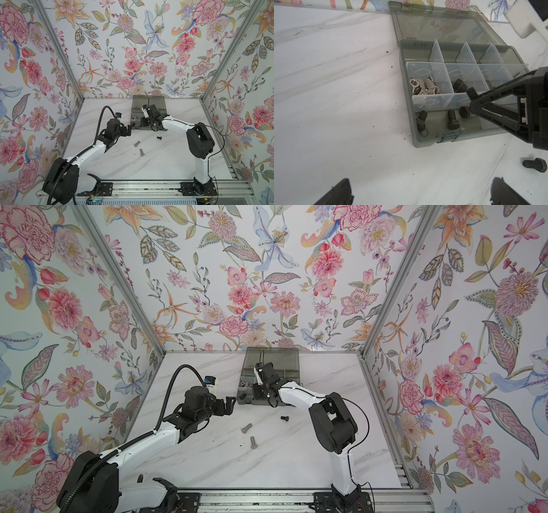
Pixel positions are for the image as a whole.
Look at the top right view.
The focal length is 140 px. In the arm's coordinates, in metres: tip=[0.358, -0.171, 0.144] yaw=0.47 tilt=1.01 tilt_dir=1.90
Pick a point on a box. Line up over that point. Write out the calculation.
Box: at (414, 136)
Going straight down, the gripper lands at: (399, 192)
Offset right in the picture ≈ 0.012 m
Offset up in the picture ≈ 0.068 m
Picture right, in the arm's axes = (cos(yaw), sin(yaw)) = (cos(0.47), sin(0.47)) = (0.892, 0.453)
Picture up, in the arm's axes = (-sin(yaw), cos(yaw)) = (-0.453, 0.892)
Move = offset right × picture right + offset up × picture up = 0.012 × (0.892, 0.453) + 0.068 × (-0.453, 0.892) = (-0.020, 0.066) m
Goal = tip + move = (0.358, -0.171) + (-0.020, 0.066) = (0.338, -0.105) m
Distance to move = √((-0.020)² + 0.066²) = 0.069 m
Lined up before moving (within 0.02 m)? 0.069 ≥ 0.02, so no
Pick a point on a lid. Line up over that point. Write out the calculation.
Lid: at (429, 26)
Going straight down, the gripper lands at: (399, 192)
Offset right in the picture ≈ 0.056 m
Offset up in the picture ≈ 0.386 m
Picture right, in the arm's axes = (cos(yaw), sin(yaw)) = (cos(0.47), sin(0.47)) = (0.892, 0.453)
Picture up, in the arm's axes = (-sin(yaw), cos(yaw)) = (-0.453, 0.892)
Move = offset right × picture right + offset up × picture up = 0.056 × (0.892, 0.453) + 0.386 × (-0.453, 0.892) = (-0.125, 0.370) m
Goal = tip + move = (0.358, -0.171) + (-0.125, 0.370) = (0.233, 0.199) m
Distance to move = √((-0.125)² + 0.370²) = 0.391 m
Lined up before moving (within 0.02 m)? 0.391 ≥ 0.02, so no
